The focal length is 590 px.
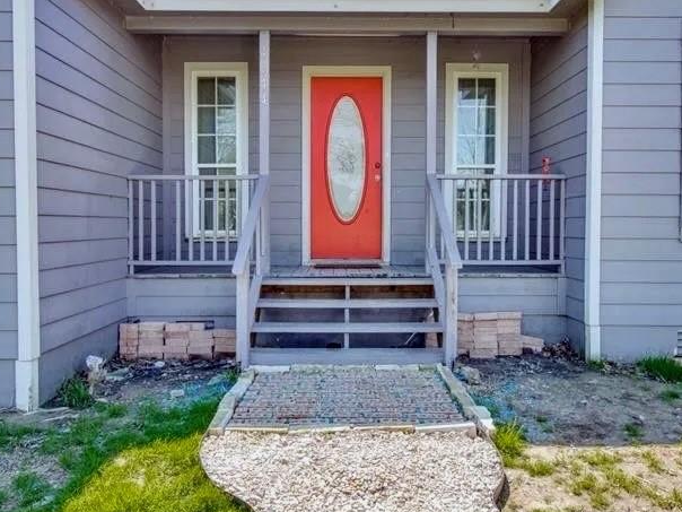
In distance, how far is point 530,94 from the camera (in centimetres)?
611

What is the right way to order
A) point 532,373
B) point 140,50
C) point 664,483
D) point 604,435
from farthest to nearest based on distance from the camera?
point 140,50, point 532,373, point 604,435, point 664,483

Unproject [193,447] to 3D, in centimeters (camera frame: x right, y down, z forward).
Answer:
(-74, 96, 296)

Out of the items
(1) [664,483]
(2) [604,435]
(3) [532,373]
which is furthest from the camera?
(3) [532,373]

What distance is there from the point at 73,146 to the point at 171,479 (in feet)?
8.58

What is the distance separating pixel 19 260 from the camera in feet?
12.0

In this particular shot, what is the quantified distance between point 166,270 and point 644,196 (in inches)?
166

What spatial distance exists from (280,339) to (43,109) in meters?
2.61

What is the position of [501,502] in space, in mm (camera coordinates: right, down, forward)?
(690, 1056, 2530)

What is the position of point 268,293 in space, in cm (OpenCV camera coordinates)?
(-63, 32, 513)

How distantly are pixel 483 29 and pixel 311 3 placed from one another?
1558 millimetres

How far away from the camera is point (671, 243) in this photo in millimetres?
4685

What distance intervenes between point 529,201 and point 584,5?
68.0 inches

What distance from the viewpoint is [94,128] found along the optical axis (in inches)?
179

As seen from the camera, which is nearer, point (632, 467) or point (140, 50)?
point (632, 467)

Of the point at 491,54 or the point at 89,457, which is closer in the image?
the point at 89,457

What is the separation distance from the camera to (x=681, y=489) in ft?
8.63

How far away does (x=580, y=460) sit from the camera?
291cm

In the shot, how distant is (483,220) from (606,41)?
218 cm

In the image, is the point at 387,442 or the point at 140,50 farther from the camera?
the point at 140,50

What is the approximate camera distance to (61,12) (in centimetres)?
405

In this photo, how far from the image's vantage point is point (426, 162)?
548cm

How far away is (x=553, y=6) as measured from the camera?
4.87 metres
